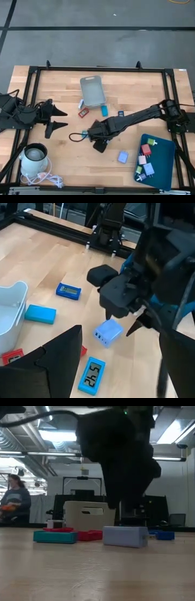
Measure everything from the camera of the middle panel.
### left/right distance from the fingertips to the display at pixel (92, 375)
left: 3.3 centimeters

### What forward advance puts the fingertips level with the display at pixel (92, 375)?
approximately 16.5 centimeters

